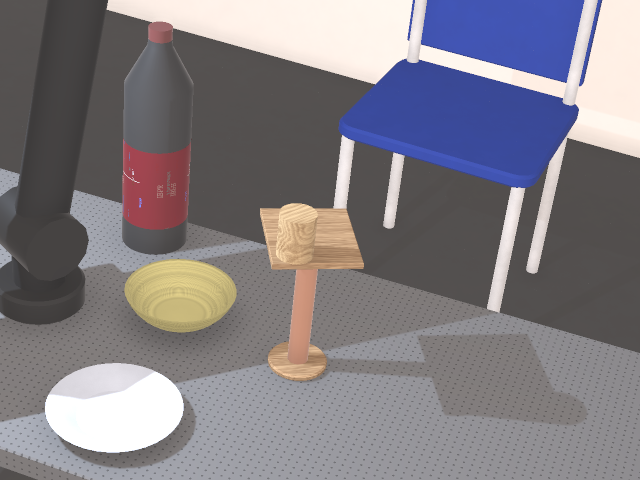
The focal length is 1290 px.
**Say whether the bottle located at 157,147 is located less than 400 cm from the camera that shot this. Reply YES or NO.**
YES

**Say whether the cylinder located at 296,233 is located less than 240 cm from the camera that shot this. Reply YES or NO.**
YES

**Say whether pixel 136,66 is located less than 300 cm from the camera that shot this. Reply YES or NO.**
YES

